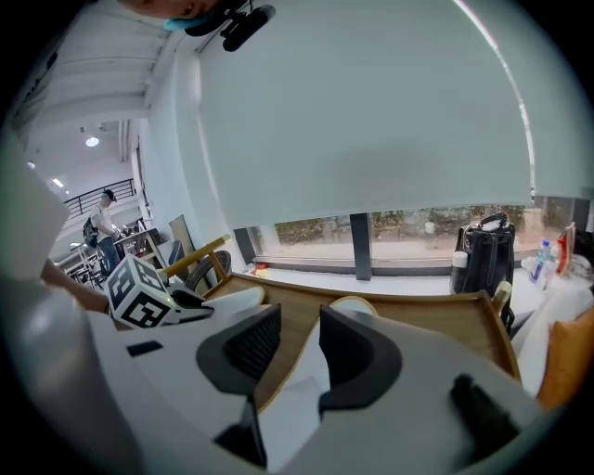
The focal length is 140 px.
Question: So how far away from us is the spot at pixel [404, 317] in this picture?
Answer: 173 millimeters

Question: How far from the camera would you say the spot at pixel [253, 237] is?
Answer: 1224 millimeters

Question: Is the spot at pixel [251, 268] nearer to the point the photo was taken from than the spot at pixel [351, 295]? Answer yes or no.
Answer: no

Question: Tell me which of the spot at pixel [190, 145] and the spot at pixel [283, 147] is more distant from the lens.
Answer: the spot at pixel [190, 145]

